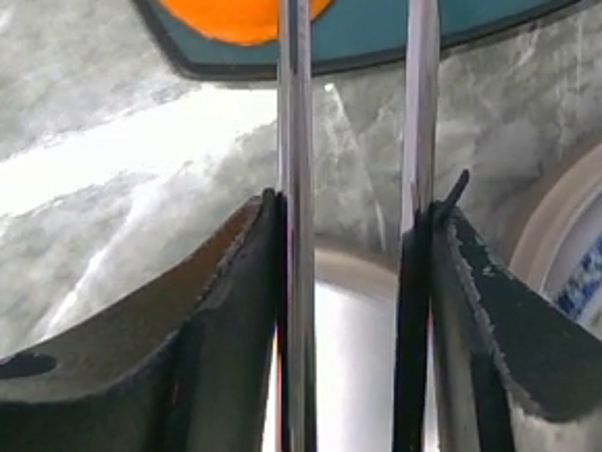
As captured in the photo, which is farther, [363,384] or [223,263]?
[363,384]

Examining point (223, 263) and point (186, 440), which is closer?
point (186, 440)

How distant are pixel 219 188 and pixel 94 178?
1.50 inches

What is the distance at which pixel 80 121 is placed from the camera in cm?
25.5

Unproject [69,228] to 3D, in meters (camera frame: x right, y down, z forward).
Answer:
(-0.070, 0.000, 0.258)

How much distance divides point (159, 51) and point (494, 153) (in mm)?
103

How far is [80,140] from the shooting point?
255 millimetres

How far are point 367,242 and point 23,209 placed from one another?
0.344 feet

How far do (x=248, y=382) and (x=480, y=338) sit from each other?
0.144 ft

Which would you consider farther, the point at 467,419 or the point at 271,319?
the point at 271,319

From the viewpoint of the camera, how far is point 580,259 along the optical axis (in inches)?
8.00

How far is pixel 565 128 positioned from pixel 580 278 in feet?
0.194

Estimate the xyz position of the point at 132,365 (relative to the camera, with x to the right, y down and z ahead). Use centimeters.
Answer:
(-1.5, 1.2, 7.8)

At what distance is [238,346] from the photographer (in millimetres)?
110

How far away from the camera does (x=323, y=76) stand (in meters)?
0.247

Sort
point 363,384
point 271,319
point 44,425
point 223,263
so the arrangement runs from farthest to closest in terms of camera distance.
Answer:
point 363,384
point 271,319
point 223,263
point 44,425

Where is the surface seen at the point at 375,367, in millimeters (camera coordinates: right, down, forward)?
(23, 41, 248)

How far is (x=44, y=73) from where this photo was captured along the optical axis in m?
0.254

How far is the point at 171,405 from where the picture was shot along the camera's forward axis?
8.2 cm

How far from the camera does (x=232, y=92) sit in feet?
0.819

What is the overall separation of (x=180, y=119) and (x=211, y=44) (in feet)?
0.110

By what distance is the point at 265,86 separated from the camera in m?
0.248

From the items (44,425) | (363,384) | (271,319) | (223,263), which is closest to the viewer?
(44,425)
